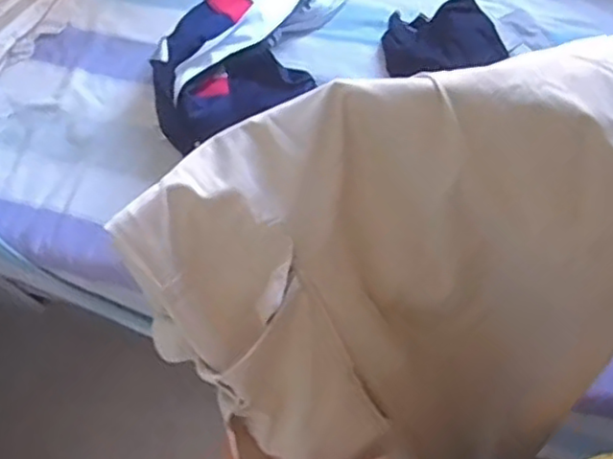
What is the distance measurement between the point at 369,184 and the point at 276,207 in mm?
48

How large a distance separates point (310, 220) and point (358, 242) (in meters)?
0.030

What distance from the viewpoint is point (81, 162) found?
1240mm

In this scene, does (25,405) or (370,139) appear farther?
(25,405)

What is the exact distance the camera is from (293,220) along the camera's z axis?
0.281 m

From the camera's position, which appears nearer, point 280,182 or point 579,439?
point 280,182

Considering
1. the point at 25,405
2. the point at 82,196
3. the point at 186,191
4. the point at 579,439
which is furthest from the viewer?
the point at 25,405

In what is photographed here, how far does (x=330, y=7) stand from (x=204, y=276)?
1.114 metres

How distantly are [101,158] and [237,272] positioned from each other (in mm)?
1027

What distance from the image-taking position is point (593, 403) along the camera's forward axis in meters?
0.896

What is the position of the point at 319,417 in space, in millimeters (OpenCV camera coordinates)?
(7, 87, 309)

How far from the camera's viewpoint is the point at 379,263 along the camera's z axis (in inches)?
12.27

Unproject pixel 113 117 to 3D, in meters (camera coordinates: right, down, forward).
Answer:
(-0.356, -0.213, 1.263)

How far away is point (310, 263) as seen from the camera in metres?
0.285

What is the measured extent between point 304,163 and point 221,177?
36 millimetres

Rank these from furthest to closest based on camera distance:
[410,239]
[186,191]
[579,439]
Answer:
[579,439] → [410,239] → [186,191]

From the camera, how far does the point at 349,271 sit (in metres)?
0.300

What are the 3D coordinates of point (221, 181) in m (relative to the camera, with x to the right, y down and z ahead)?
(-0.035, -0.021, 0.281)

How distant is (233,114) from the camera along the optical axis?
3.726ft

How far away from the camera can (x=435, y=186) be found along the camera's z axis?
0.298 meters

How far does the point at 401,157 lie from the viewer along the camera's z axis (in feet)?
0.964

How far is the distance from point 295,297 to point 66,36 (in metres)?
1.289

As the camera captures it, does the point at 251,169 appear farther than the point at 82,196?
No
